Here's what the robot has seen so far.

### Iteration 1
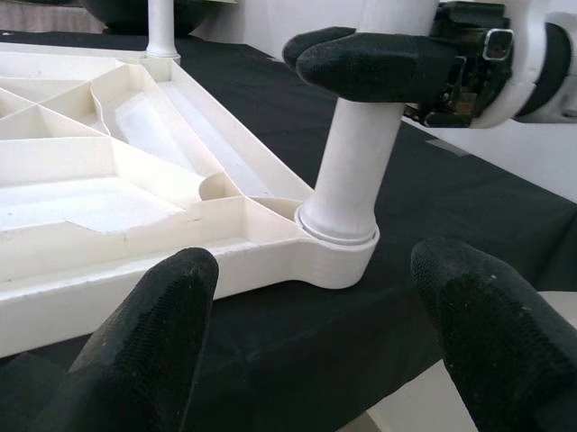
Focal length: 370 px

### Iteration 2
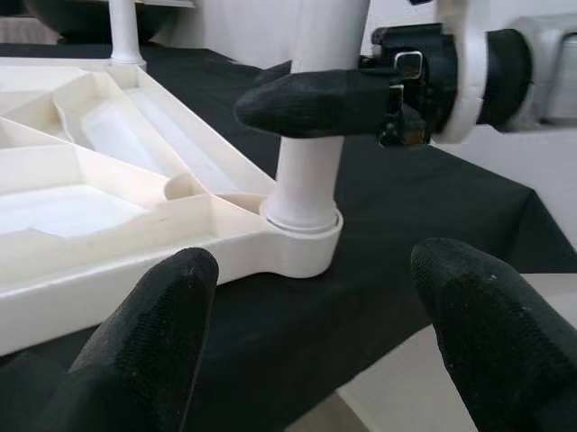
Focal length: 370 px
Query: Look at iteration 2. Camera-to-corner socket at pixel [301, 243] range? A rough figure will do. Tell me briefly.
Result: Around 24 centimeters.
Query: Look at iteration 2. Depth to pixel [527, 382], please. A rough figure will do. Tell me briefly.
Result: Roughly 6 centimeters from the viewpoint.
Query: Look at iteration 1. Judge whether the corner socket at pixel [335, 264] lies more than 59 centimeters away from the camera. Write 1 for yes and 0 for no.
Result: 0
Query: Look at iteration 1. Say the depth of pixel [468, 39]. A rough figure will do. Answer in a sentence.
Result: I'd say 17 centimeters.
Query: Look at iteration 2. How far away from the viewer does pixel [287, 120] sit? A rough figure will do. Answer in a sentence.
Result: It's about 18 centimeters away.
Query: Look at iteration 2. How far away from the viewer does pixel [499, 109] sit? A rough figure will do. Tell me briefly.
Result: Somewhere near 20 centimeters.
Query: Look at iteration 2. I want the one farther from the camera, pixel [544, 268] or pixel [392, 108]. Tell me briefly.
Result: pixel [544, 268]
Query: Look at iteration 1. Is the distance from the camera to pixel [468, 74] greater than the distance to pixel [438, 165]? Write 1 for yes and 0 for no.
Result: 0
